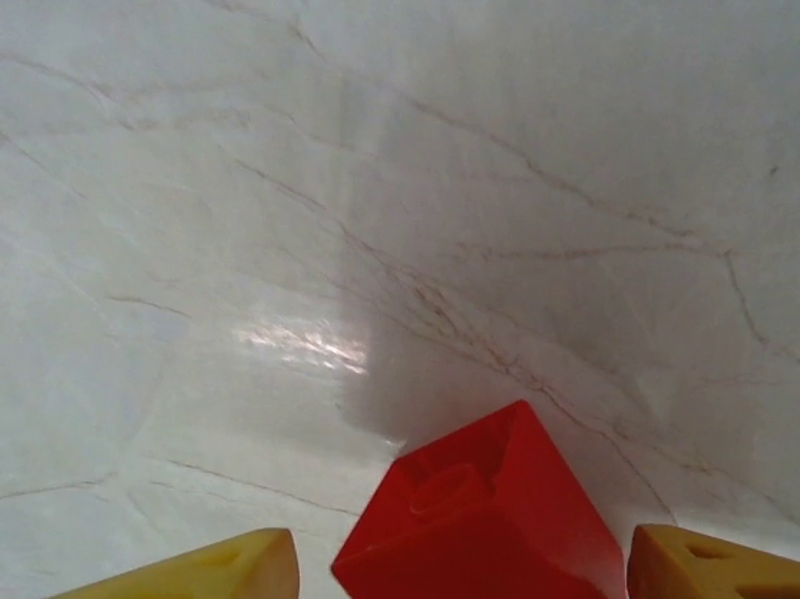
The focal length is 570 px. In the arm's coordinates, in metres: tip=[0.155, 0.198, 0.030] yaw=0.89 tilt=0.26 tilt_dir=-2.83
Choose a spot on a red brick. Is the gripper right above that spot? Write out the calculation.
Red brick: at (479, 559)
Spot straight below the gripper: (461, 558)
Gap right in the image ≈ 0.005 m
Gap up in the image ≈ 0.009 m
Image right, in the arm's axes = (cos(yaw), sin(yaw)) = (cos(0.89), sin(0.89)) = (0.629, 0.777)
Image up, in the arm's axes = (-sin(yaw), cos(yaw)) = (-0.777, 0.629)
Move = gap right × image right + gap up × image up = 0.005 × (0.629, 0.777) + 0.009 × (-0.777, 0.629) = (-0.004, 0.010) m
Goal = tip + move = (0.155, 0.198) + (-0.004, 0.010) = (0.151, 0.208) m
Distance to move = √((-0.004)² + 0.010²) = 0.011 m
Lined up (within 0.02 m)? 0.011 < 0.02, so yes
